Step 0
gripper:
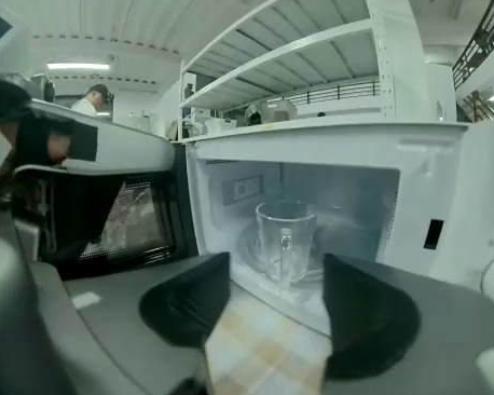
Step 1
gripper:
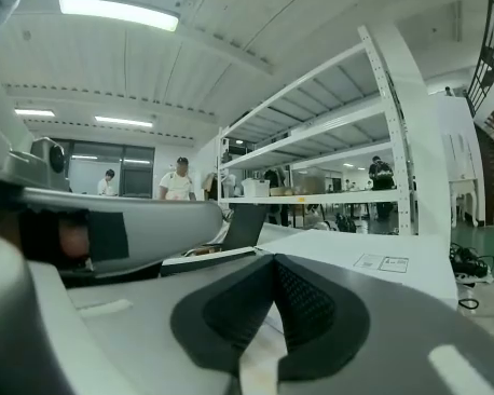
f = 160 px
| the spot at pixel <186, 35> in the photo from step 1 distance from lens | 47.8 in |
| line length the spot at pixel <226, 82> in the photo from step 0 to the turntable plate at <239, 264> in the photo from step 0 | 48.6 in |
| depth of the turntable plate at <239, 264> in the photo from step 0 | 10.9 in |
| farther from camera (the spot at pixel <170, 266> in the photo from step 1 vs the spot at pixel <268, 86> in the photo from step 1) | the spot at pixel <268, 86> in the photo from step 1 |
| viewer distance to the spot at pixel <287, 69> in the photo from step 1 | 64.3 in |
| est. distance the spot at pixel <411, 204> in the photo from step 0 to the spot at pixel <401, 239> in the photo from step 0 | 1.1 in |
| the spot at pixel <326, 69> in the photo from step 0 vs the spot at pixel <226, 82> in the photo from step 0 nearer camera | the spot at pixel <326, 69> in the photo from step 0 |
